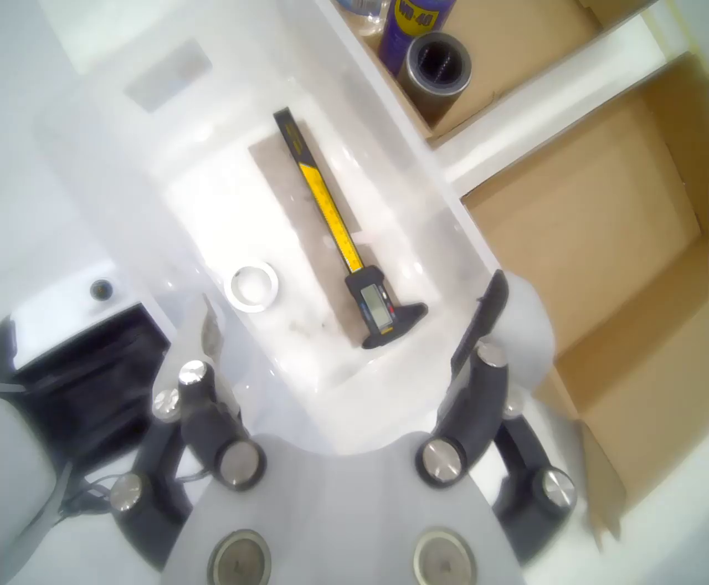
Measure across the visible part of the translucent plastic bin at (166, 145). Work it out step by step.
Real size ≈ 19.5 cm
Edges: (151, 314), (417, 135)
Size in the image = √((417 - 151)² + (314 - 135)²) = 321 px
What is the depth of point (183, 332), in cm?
9.7
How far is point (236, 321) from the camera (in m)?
0.252
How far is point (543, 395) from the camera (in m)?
0.235
